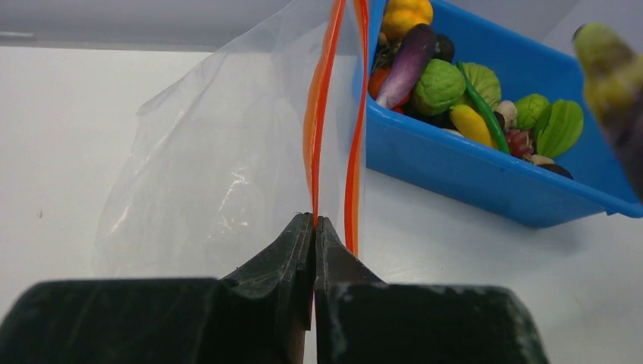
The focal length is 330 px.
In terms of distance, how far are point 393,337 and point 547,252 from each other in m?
0.55

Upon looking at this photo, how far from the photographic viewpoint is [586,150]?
48.8 centimetres

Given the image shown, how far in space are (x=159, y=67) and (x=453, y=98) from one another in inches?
15.87

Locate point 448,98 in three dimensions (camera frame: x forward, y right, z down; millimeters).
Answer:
(432, 162, -115)

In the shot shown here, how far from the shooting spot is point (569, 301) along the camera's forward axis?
44.2 cm

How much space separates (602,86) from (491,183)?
0.28 meters

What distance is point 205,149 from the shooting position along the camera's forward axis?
38.1 cm

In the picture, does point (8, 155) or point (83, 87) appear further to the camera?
point (83, 87)

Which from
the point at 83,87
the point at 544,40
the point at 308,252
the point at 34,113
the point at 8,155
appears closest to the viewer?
the point at 308,252

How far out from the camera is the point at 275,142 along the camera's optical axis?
38.9 cm

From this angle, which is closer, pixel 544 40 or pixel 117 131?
pixel 117 131

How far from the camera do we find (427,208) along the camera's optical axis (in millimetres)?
456

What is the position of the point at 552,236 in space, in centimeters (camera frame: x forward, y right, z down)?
(49.5, 34.4, 7.8)

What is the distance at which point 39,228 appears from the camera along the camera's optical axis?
1.019ft

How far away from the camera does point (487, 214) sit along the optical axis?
480 mm

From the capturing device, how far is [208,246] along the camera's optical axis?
1.104 feet

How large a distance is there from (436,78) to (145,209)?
38.1 centimetres
